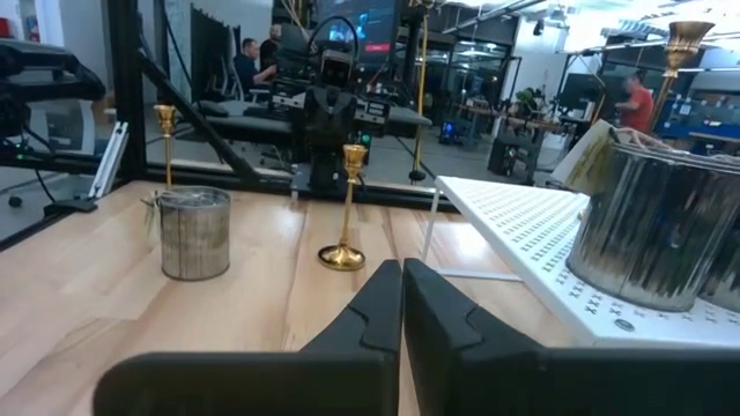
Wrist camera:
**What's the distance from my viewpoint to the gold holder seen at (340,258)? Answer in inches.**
Roughly 20.1 in from the viewpoint.

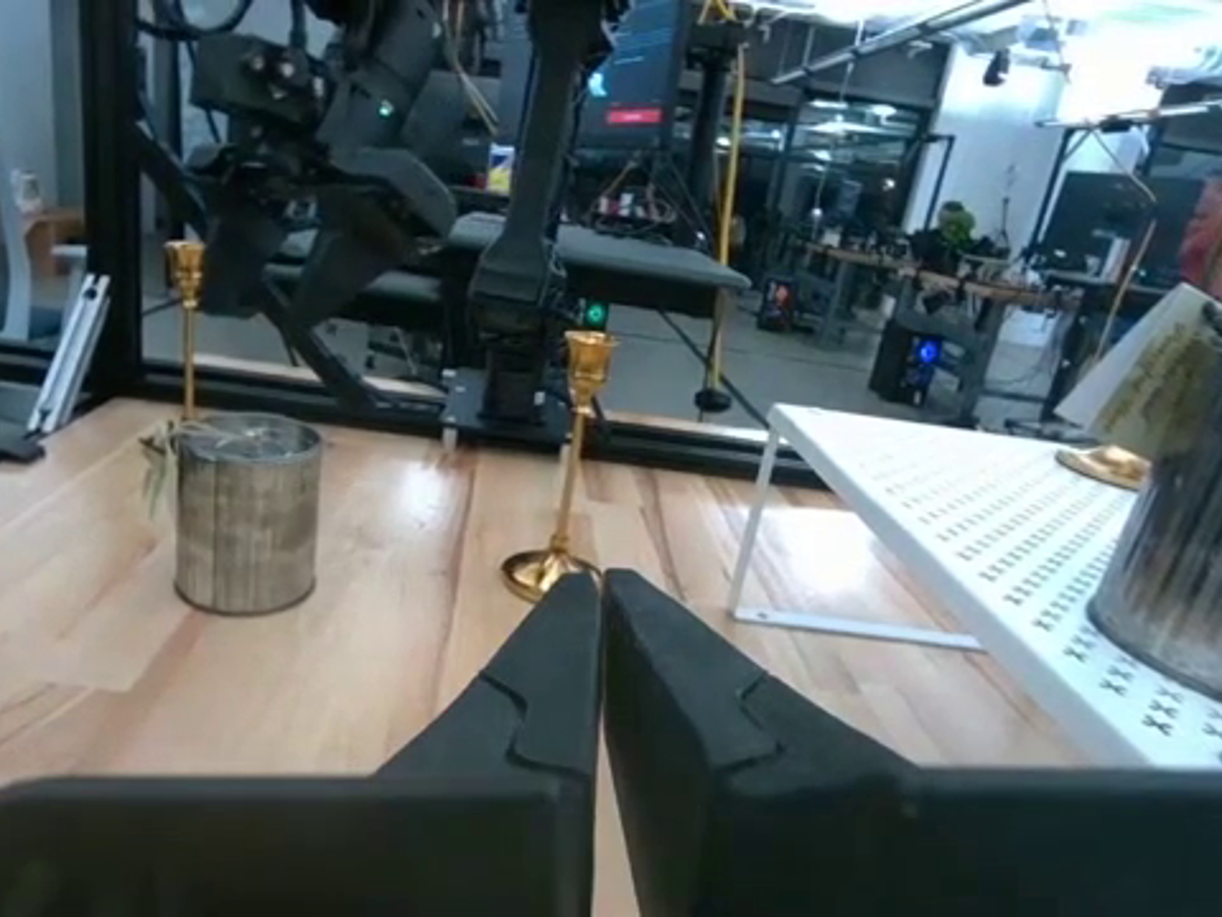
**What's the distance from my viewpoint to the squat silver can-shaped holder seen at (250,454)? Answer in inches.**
Roughly 16.8 in from the viewpoint.

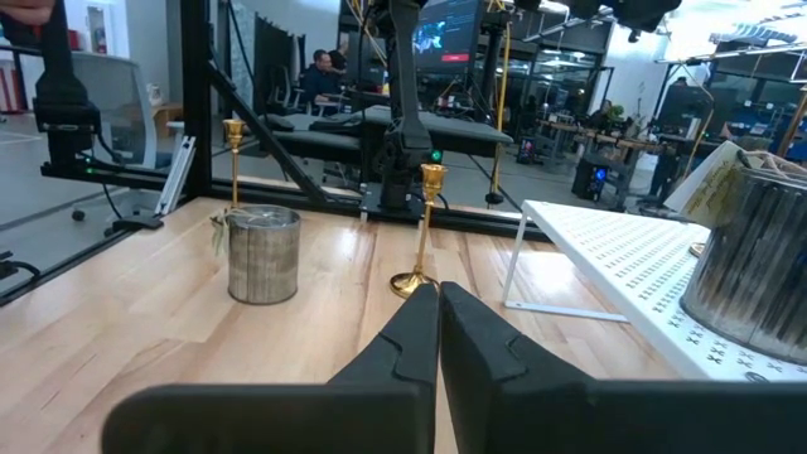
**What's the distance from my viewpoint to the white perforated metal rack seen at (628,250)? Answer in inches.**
Roughly 14.2 in from the viewpoint.

